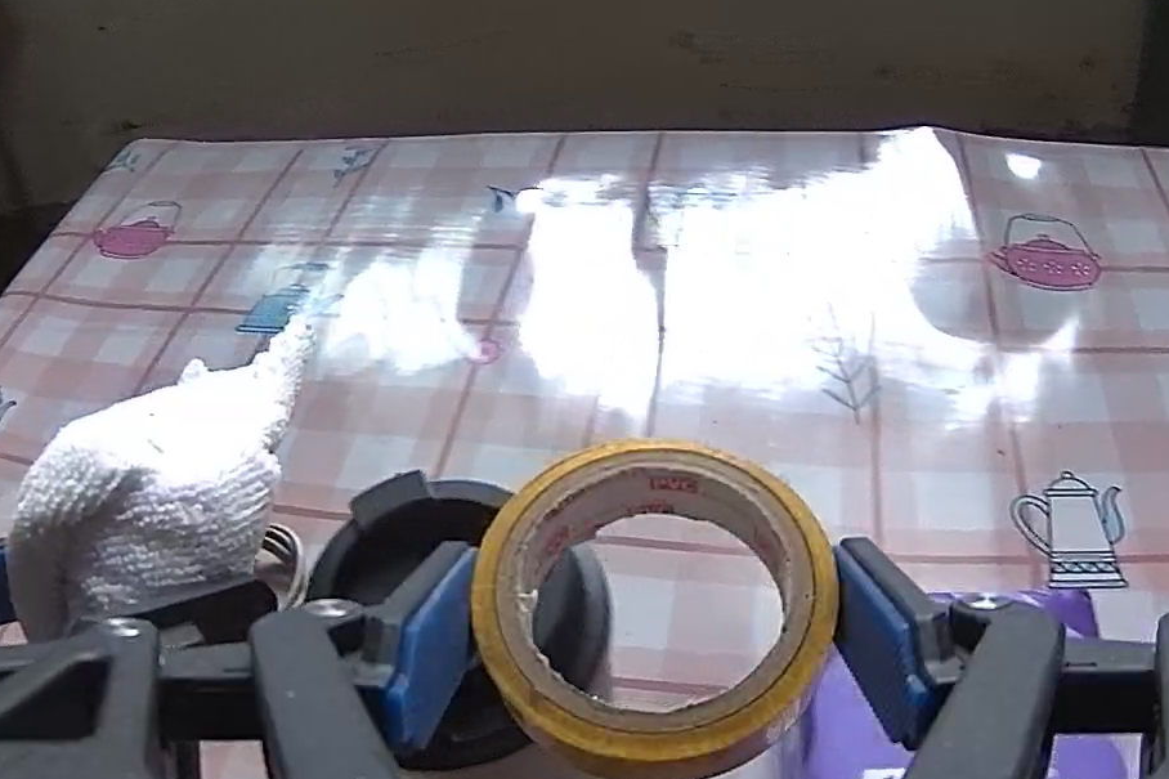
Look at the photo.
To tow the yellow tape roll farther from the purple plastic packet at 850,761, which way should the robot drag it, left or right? Left
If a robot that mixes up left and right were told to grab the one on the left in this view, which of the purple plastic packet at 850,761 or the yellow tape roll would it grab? The purple plastic packet
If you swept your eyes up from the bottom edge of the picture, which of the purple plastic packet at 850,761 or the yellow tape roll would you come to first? The purple plastic packet
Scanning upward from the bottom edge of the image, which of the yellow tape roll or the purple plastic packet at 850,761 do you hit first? The purple plastic packet
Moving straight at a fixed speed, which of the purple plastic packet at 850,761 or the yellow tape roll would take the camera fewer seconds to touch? The yellow tape roll
